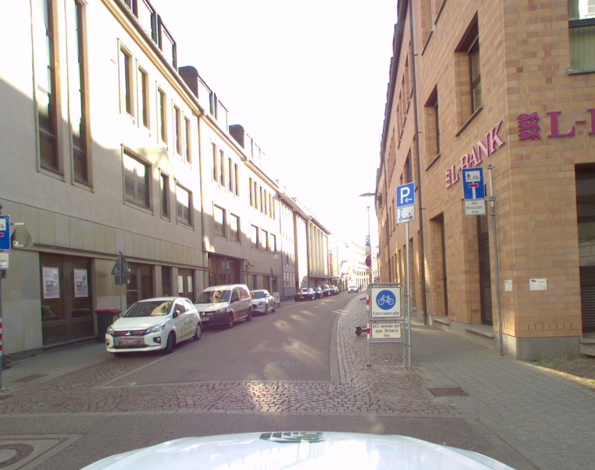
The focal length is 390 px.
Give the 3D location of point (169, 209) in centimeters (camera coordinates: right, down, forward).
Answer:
(-625, -115, 1882)

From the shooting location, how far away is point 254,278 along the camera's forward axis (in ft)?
108

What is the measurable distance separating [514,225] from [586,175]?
1.77 meters

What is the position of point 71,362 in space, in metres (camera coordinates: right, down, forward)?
(-5.48, 3.05, 8.91)

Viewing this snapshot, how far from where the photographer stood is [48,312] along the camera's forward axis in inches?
414

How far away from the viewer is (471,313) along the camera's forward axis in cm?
979

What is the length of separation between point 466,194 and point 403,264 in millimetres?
14220

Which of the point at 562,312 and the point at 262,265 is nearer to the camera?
the point at 562,312

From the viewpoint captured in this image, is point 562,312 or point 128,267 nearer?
point 562,312

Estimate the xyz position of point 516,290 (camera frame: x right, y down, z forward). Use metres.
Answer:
(4.09, 1.05, 7.30)

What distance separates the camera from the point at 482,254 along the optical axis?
9707 millimetres

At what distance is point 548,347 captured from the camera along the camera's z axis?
711 cm

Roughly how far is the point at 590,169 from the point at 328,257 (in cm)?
7188

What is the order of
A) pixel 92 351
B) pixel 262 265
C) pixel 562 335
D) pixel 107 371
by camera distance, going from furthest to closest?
1. pixel 262 265
2. pixel 92 351
3. pixel 107 371
4. pixel 562 335

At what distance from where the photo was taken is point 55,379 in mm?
7418

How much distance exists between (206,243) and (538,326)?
62.1 feet

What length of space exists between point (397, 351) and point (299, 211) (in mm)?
44759

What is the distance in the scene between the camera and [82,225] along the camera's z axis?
1211cm

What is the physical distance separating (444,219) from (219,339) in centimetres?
762

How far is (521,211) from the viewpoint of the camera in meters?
7.47

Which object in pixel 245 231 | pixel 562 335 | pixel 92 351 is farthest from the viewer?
pixel 245 231

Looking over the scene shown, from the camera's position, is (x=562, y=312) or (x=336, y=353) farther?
(x=336, y=353)

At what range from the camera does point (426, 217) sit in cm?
1365
